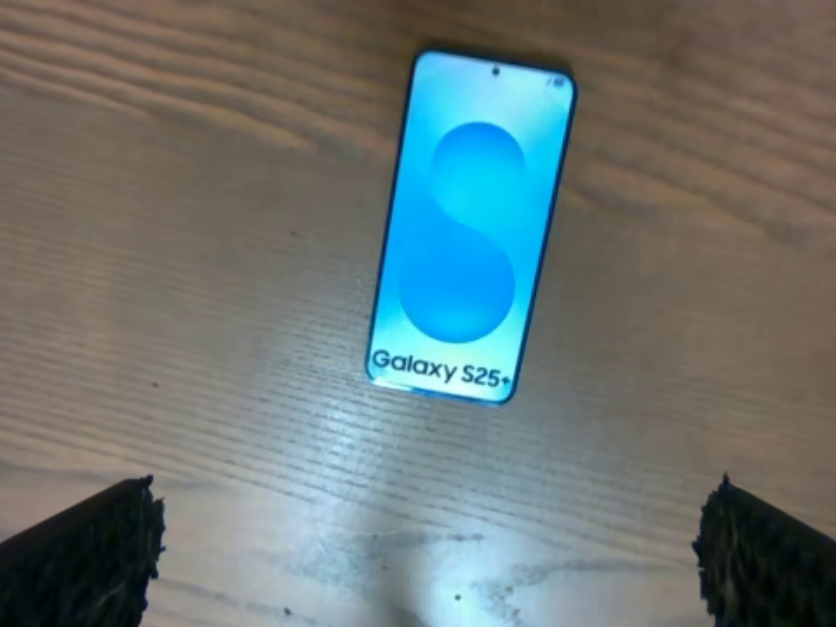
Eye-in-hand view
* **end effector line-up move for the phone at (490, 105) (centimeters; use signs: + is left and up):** -3, 4
